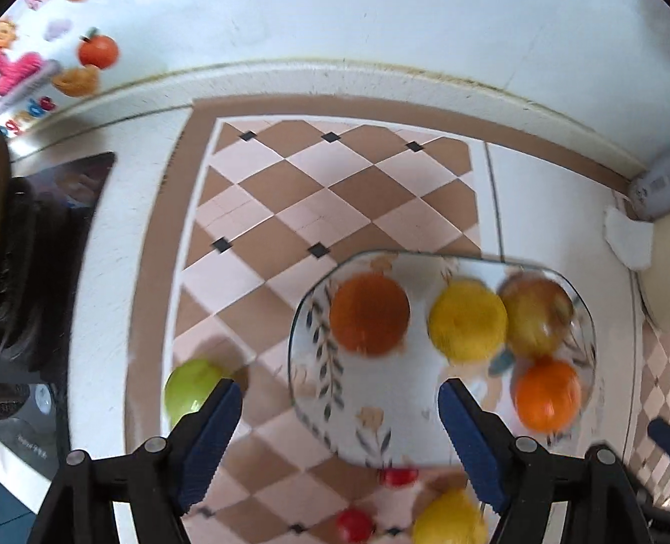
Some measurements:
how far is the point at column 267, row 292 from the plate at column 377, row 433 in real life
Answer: 140 mm.
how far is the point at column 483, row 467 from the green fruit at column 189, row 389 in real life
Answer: 178 mm.
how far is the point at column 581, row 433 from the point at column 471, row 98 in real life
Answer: 378 mm.
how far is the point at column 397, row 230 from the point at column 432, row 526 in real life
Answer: 242 mm.
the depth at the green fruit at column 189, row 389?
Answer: 176 mm.
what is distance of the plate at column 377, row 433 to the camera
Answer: 204 mm.
